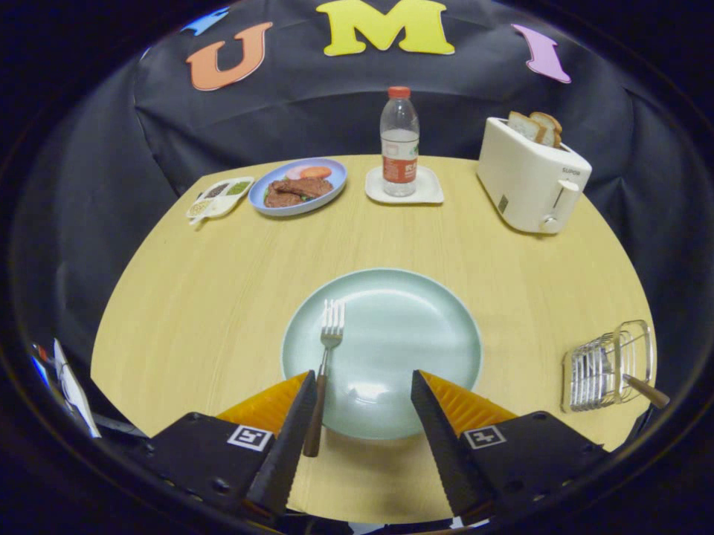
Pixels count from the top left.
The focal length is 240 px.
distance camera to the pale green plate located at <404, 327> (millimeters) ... 257
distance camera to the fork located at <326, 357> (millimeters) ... 241
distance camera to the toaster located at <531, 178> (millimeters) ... 246
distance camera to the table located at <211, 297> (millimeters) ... 314
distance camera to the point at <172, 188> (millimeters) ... 708
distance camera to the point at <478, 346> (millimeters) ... 209
